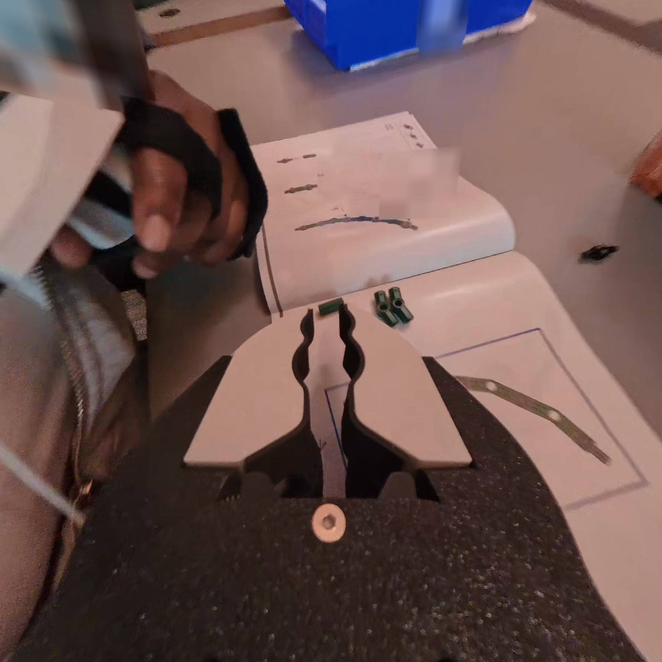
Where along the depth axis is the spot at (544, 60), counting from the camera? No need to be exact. That's 32cm.
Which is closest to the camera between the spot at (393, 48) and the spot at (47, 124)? Should be the spot at (47, 124).
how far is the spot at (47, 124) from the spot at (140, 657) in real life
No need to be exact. It comes to 10cm.
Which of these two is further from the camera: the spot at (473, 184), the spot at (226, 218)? The spot at (473, 184), it's more distant.
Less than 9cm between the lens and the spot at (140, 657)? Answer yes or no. yes
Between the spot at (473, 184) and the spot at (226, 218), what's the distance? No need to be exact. It comes to 20cm.
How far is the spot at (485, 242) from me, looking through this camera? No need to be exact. Roughly 20cm from the viewpoint.
